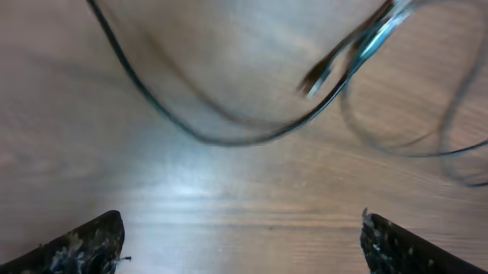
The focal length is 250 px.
Is the plug at (366, 46) leftwards compared to the claw? Answer yes or no. no
how far do I still have to push forward to be even with the plug at (366, 46)
In centimeters, please. 15.0 cm
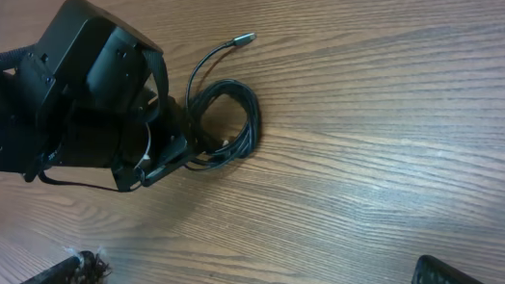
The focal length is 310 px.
Is the small plug at (244, 38) leftwards compared to the claw? Answer yes or no. yes
how far do I still have to push forward to be even with the small plug at (244, 38)
In centimeters, please. 38.0 cm
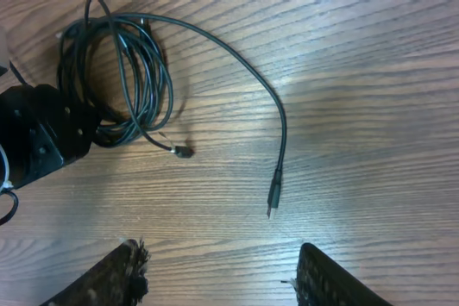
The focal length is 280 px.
Is the small plug at (182, 151) leftwards compared to the claw? Answer yes or no. yes
how far do I still have to push forward to be even with the small plug at (182, 151)
In centimeters, please. 19.7 cm
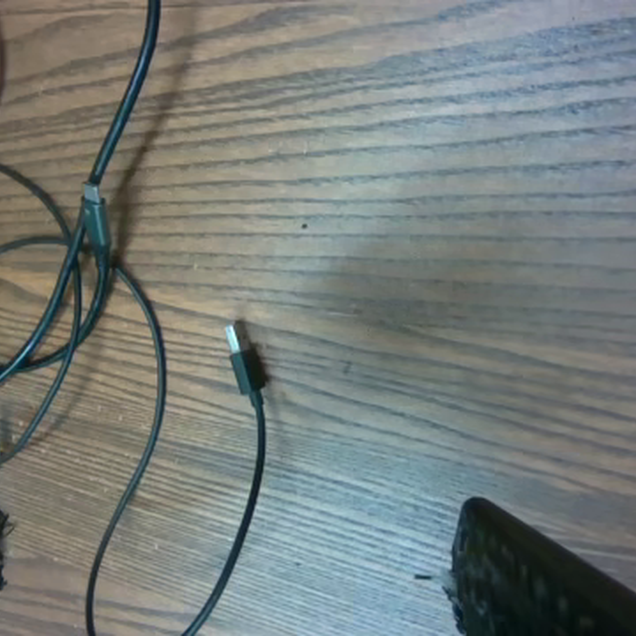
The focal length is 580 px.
how far do I still have to push forward to be even with the plug at (241, 361)
In centimeters, please. 14.6 cm
